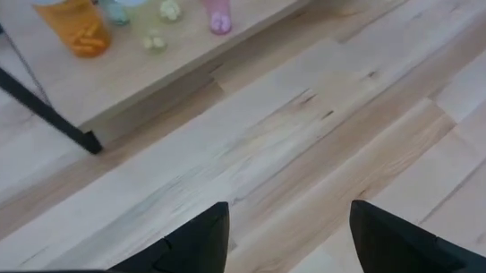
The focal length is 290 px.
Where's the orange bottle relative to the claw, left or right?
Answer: left
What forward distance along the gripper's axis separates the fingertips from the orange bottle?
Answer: 0.164 metres
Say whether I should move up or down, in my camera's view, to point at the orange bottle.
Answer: up
